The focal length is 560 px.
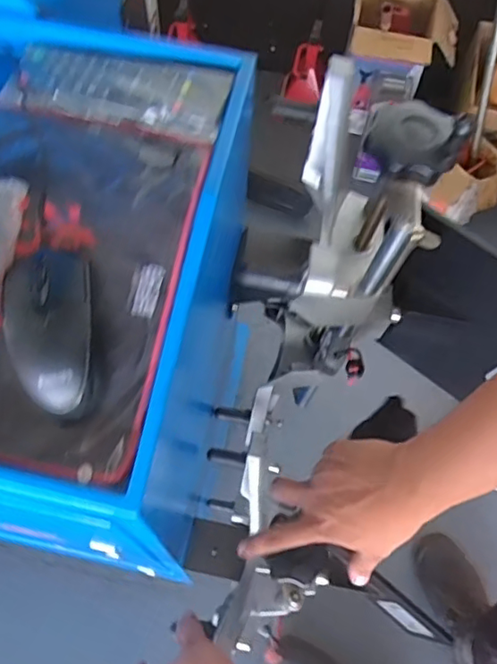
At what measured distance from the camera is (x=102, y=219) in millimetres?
399

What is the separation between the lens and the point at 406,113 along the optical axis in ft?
1.388

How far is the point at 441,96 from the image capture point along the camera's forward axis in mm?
1579

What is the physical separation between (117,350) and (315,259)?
0.153 meters

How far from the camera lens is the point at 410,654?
1.085 m

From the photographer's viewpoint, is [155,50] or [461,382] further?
[461,382]

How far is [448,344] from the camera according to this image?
662 mm

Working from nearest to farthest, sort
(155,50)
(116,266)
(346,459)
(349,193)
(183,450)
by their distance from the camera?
(116,266) < (155,50) < (346,459) < (349,193) < (183,450)

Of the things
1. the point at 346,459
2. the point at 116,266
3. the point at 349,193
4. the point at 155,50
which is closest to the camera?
the point at 116,266

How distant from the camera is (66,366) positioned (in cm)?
33.9

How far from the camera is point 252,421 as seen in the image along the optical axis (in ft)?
2.338

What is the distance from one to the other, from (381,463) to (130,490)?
0.219 m

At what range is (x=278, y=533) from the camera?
50.1cm

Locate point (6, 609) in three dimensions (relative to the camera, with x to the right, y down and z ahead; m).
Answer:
(-0.495, 0.568, 1.148)

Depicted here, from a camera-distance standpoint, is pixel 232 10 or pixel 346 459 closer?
pixel 346 459

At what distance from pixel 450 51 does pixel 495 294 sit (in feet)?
3.759

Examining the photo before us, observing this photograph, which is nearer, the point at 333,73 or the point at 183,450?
the point at 333,73

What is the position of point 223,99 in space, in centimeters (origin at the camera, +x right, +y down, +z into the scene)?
(-1.8, -16.8, 40.6)

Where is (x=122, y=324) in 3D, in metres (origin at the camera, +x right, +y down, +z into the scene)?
(-0.085, -0.005, 0.380)

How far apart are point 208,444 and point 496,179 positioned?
108.7cm

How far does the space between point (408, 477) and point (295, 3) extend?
5.109 ft

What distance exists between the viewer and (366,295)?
522mm

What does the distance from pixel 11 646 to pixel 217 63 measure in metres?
1.175
